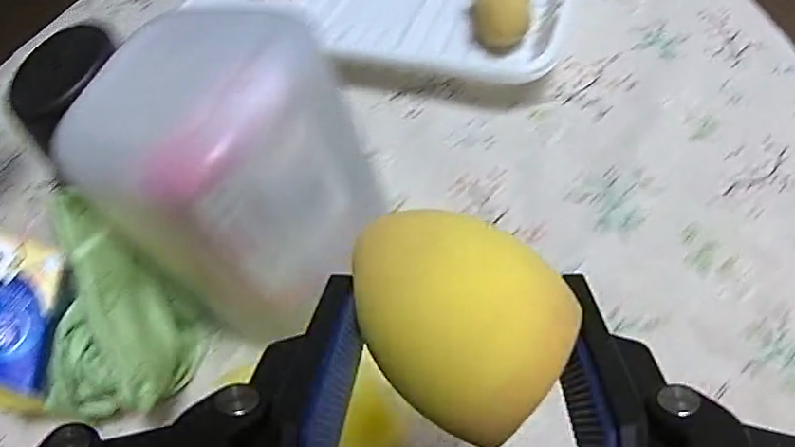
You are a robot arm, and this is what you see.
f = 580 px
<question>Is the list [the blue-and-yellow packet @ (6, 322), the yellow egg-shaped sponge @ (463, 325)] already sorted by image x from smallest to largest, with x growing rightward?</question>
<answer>Yes.</answer>
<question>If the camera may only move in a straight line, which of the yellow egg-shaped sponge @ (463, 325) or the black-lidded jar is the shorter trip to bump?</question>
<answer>The yellow egg-shaped sponge.</answer>
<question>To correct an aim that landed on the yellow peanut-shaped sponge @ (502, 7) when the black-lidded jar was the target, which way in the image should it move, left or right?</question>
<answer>Left.</answer>
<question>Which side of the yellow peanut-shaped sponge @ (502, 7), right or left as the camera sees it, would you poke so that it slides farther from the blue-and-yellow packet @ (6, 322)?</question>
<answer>Left.</answer>
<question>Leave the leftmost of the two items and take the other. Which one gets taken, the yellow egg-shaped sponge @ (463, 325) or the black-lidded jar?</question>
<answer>The yellow egg-shaped sponge.</answer>
